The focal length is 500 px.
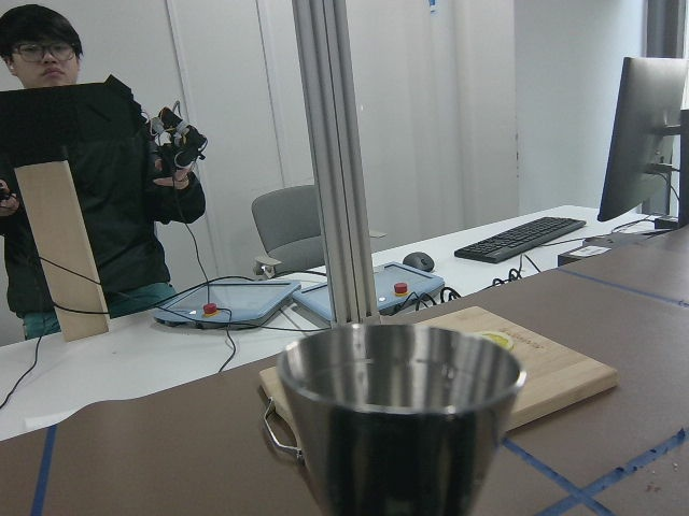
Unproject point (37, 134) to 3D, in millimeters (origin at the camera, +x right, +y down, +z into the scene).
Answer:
(-638, -261, 1033)

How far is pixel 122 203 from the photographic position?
56.83 inches

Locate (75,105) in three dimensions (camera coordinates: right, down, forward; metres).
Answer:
(-0.566, -0.326, 1.050)

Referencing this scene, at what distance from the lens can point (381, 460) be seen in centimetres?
20.7

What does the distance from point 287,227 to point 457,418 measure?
2113mm

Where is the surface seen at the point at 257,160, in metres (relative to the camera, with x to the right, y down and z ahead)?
(-0.445, -0.512, 2.554)

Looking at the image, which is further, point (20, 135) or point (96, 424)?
point (20, 135)

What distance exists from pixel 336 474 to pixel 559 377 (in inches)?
14.90

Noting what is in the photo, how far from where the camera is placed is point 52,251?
1089mm

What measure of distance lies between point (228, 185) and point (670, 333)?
2186mm

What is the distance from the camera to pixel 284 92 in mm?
2549

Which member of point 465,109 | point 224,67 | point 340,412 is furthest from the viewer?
point 465,109

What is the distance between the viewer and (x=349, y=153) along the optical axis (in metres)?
0.660

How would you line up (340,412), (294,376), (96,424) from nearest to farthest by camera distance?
(340,412)
(294,376)
(96,424)

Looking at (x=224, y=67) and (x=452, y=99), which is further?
(x=452, y=99)

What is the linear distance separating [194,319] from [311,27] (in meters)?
0.694

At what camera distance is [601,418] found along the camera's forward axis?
1.561 ft

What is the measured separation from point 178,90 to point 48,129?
1393 mm

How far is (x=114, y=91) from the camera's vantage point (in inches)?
42.32

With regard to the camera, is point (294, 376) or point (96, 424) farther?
point (96, 424)

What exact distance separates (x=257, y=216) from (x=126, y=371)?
1.313m

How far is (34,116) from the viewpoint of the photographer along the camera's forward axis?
3.362 ft

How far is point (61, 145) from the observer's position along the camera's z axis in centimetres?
105.6
